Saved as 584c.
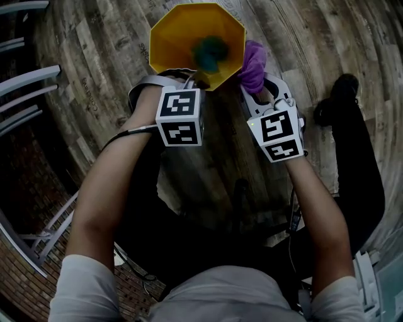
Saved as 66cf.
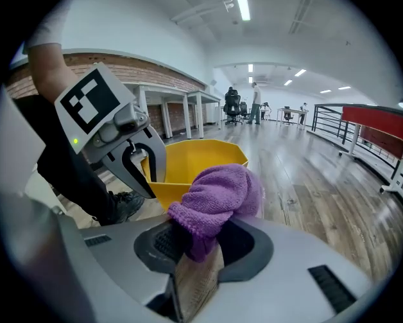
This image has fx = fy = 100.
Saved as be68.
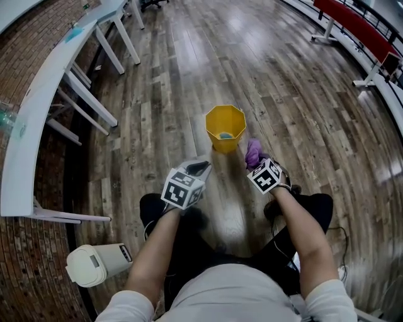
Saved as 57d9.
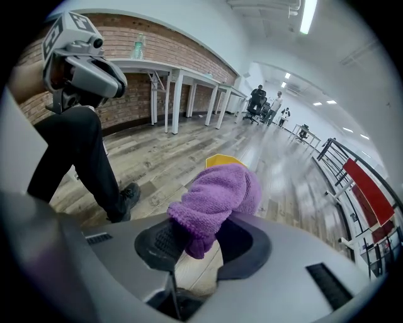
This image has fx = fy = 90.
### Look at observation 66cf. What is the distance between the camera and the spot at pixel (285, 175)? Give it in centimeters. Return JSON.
{"answer_cm": 53.7}

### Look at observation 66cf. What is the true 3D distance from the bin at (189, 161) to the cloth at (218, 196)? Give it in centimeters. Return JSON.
{"answer_cm": 24.3}

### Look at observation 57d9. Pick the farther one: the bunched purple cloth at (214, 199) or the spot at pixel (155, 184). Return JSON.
{"answer": "spot at pixel (155, 184)"}

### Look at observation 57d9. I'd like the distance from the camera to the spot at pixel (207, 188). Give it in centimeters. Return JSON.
{"answer_cm": 8.7}

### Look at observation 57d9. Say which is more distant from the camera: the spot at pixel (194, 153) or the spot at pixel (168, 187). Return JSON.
{"answer": "spot at pixel (194, 153)"}

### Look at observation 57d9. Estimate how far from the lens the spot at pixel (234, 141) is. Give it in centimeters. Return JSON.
{"answer_cm": 138.6}

